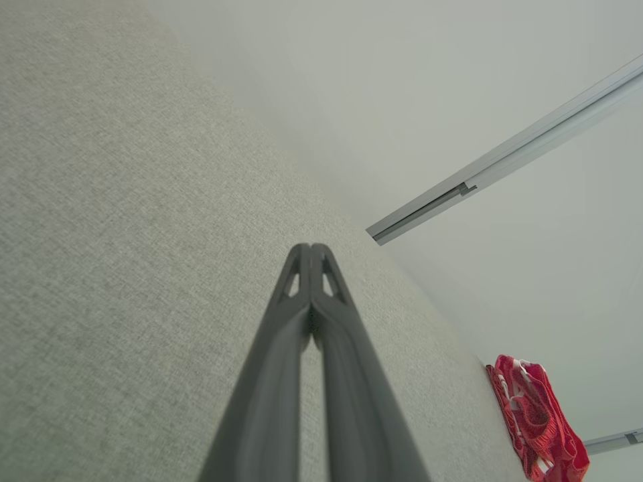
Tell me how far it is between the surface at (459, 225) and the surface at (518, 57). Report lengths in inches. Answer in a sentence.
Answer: The estimated distance from the surface at (518, 57) to the surface at (459, 225) is 14.1 inches.
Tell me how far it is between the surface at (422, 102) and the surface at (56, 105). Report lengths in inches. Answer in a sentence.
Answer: The estimated distance from the surface at (56, 105) to the surface at (422, 102) is 23.6 inches.
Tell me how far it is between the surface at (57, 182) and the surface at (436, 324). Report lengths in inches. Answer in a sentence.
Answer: The estimated distance from the surface at (436, 324) to the surface at (57, 182) is 18.5 inches.
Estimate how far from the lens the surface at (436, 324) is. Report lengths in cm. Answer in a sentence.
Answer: Along the camera's viewing axis, the surface at (436, 324) is 48.7 centimetres out.
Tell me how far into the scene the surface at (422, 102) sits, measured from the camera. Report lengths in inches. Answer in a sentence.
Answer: The distance between the lens and the surface at (422, 102) is 24.9 inches.
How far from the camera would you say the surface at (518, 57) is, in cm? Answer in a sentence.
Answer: The surface at (518, 57) appears at a camera distance of 56.7 centimetres.
